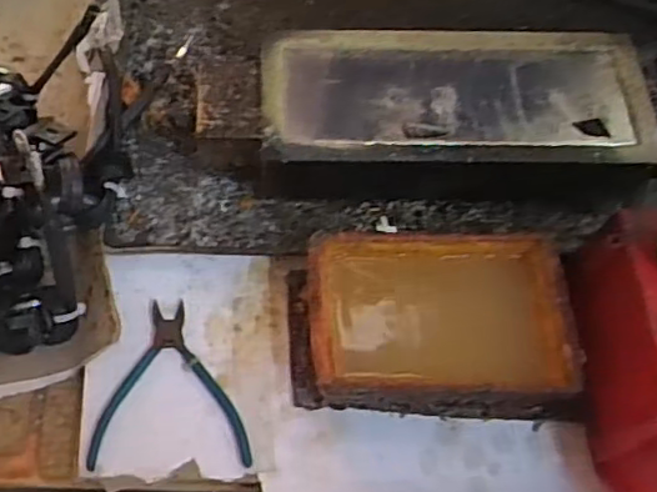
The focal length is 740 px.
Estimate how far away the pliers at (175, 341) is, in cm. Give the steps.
Opposite edges: (153, 301), (250, 470)
True size across the view ≈ 16.1 cm
Apparent size = sqrt((250 - 153)^2 + (470 - 301)^2) = 195 px
Distance = focal length * true size / apparent size = 740 * 16.1 / 195 = 61.1 cm
